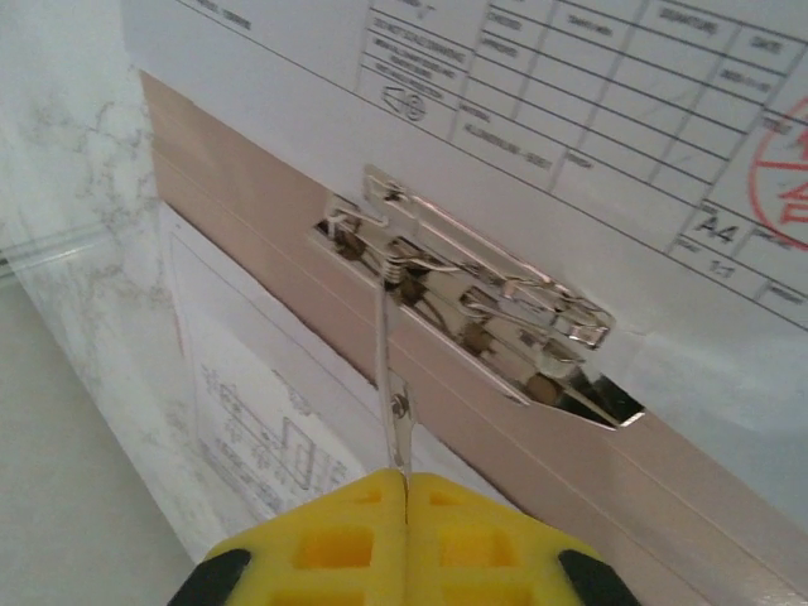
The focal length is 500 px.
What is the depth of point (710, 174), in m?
0.079
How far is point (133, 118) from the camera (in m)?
0.210
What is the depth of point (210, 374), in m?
0.277
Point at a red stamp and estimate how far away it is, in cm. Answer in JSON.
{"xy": [778, 171], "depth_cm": 7.3}
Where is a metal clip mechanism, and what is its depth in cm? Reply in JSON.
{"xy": [518, 325], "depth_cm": 11.5}
